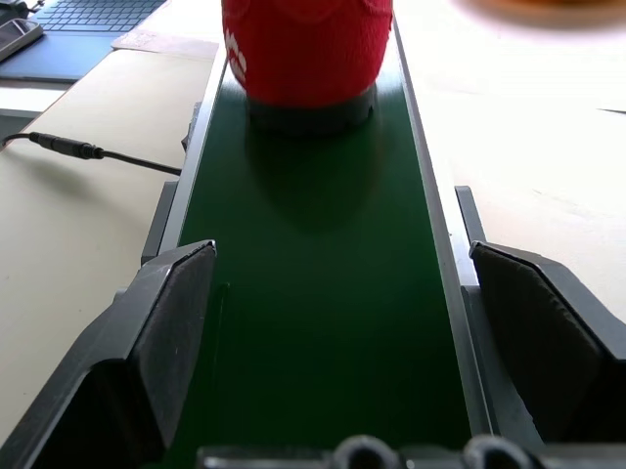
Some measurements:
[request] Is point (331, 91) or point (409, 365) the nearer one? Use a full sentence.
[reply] Looking at point (331, 91) and point (409, 365), what sits nearer the lens is point (409, 365).
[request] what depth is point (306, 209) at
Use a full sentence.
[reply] Along the camera's viewing axis, point (306, 209) is 122 millimeters out.
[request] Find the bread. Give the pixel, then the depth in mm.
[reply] The camera can't see the bread from here.
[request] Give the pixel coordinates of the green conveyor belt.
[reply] (313, 293)
